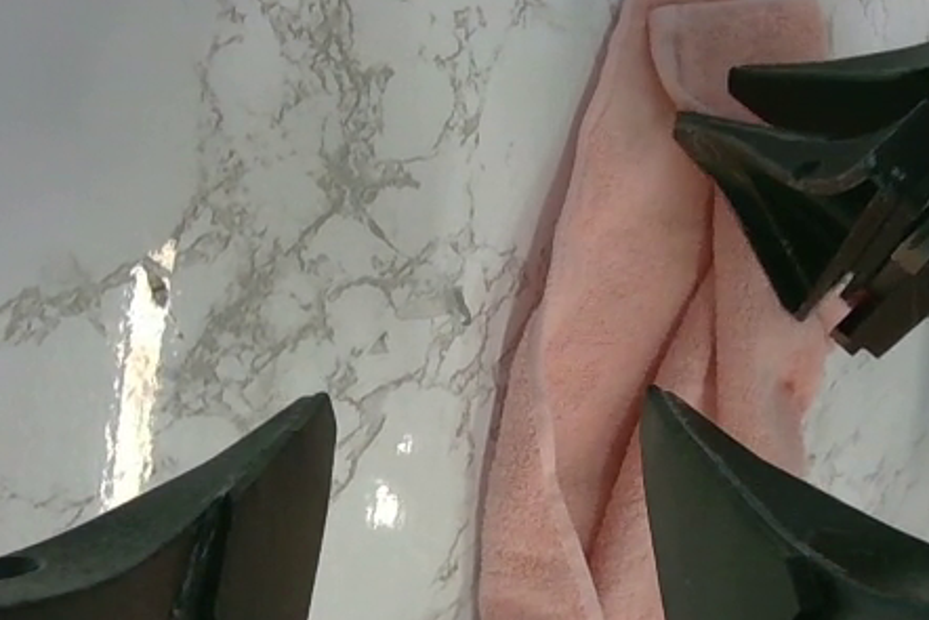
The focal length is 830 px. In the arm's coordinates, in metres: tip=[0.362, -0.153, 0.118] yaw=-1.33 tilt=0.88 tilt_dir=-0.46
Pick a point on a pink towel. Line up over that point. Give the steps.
Pink towel: pixel (658, 297)
Where the gripper would land: (249, 304)
Offset right in the image ≈ 0.163 m
Offset up in the image ≈ -0.021 m
Image right, in the arm's axes = (cos(yaw), sin(yaw)) = (cos(-1.33), sin(-1.33)) = (0.238, -0.971)
Image up, in the arm's axes = (-sin(yaw), cos(yaw)) = (0.971, 0.238)
Move = offset right × image right + offset up × image up = 0.163 × (0.238, -0.971) + (-0.021) × (0.971, 0.238) = (0.018, -0.163) m
Goal = tip + move = (0.362, -0.153) + (0.018, -0.163) = (0.380, -0.316) m
Length of the move = √(0.018² + (-0.163)²) = 0.164 m
Lined up before the move (within 0.02 m)? 0.164 ≥ 0.02, so no
